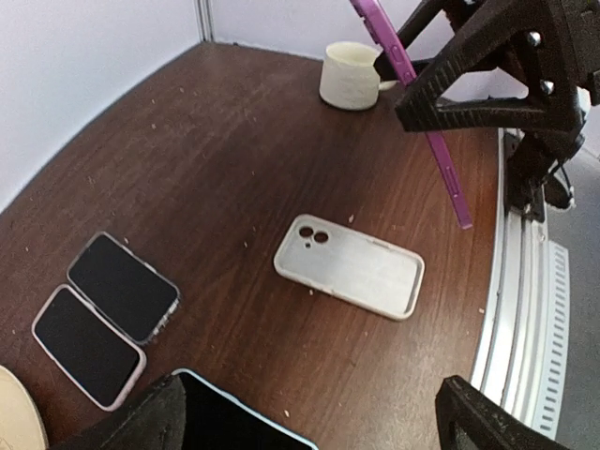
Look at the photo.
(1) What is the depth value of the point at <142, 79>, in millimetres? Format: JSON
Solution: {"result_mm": 567}
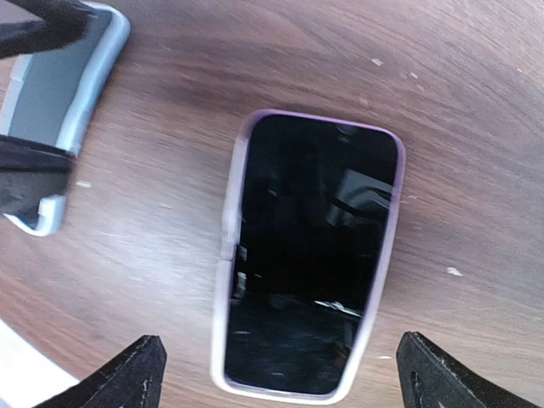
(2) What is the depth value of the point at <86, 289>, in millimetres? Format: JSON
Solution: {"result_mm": 152}
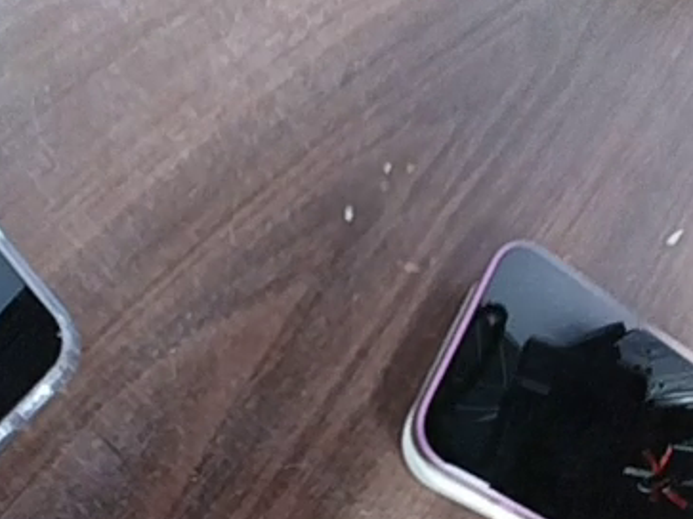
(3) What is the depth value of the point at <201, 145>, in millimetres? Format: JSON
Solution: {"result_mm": 198}
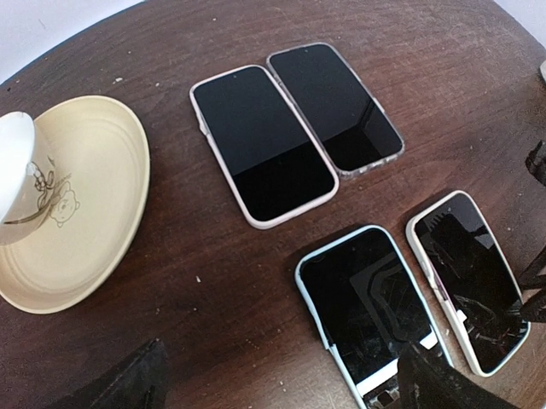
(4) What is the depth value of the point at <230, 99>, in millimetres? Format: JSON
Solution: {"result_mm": 235}
